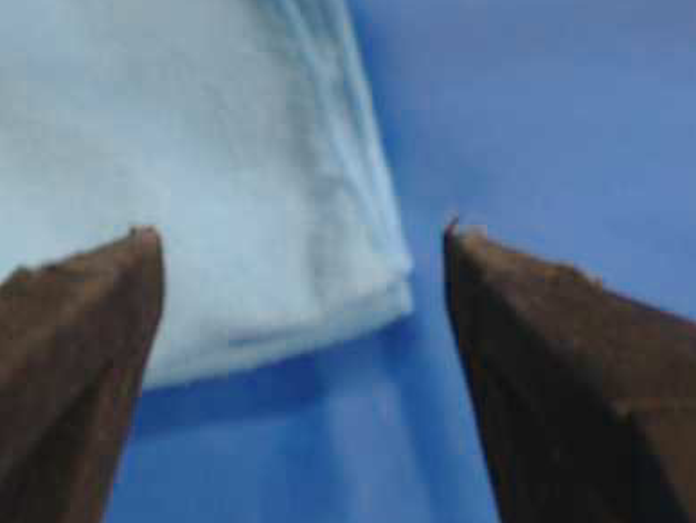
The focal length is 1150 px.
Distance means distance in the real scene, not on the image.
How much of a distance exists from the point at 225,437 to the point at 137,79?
11.1 centimetres

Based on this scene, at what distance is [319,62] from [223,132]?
0.116 ft

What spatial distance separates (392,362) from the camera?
320mm

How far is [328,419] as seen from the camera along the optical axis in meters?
0.314

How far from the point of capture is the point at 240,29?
0.346 m

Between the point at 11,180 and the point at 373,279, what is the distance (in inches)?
4.35

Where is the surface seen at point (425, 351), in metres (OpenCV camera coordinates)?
(0.021, 0.025, 0.321)

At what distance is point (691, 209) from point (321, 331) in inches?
4.53

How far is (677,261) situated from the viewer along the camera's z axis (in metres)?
0.331

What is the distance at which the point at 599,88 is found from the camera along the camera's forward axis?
1.154 ft

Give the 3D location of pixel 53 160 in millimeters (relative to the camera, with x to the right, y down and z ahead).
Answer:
(-86, -29, 331)

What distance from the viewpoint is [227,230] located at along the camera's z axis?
0.320m

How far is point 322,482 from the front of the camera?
30.7 centimetres

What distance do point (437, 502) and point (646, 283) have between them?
8.7cm

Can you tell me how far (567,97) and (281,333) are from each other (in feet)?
0.384

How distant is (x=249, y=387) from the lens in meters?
0.318

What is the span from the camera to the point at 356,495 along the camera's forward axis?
1.003ft

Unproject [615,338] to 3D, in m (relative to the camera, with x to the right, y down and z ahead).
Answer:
(0.024, 0.007, 0.105)
